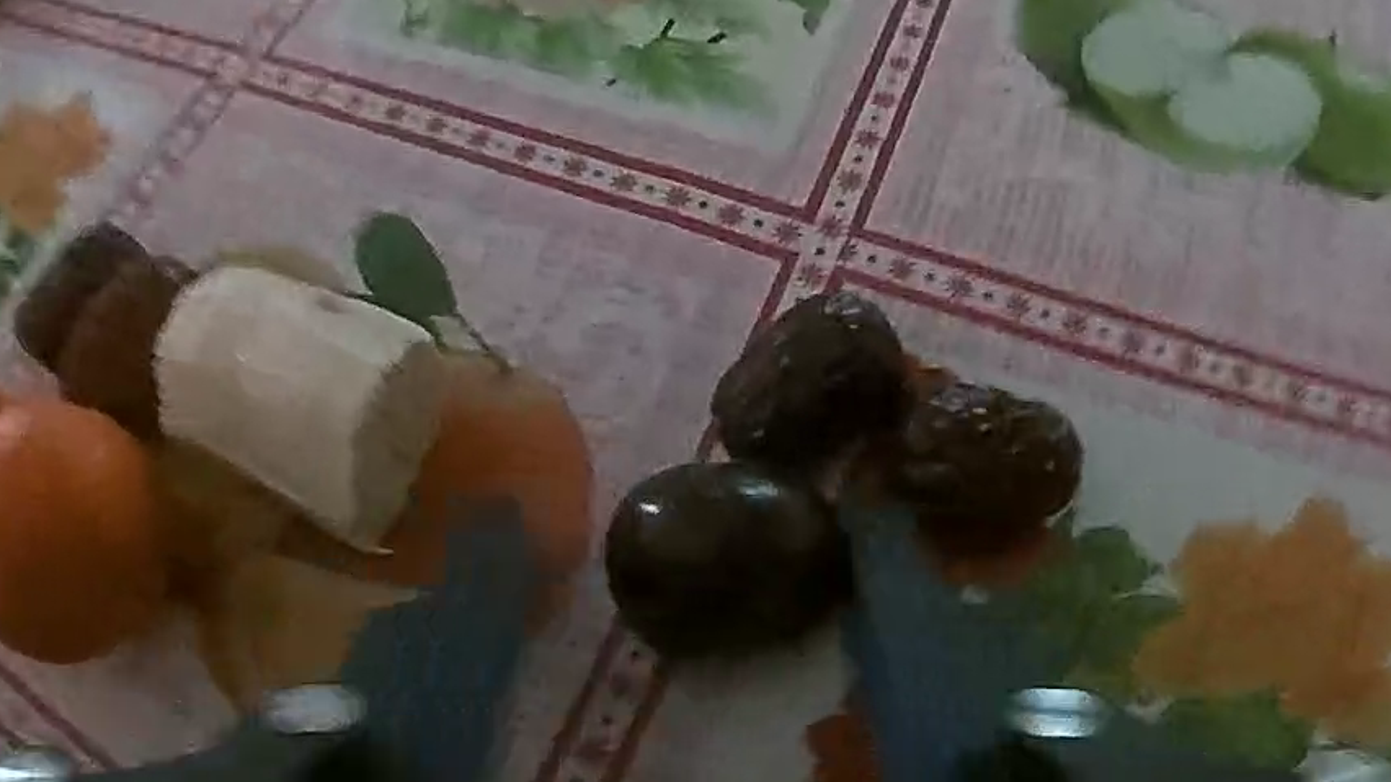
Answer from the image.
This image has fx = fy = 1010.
* **gripper opening for the small dark round fruit at [722, 555] (cm):** 2.8
* **the small dark round fruit at [722, 555] z-depth (cm):** 10.9
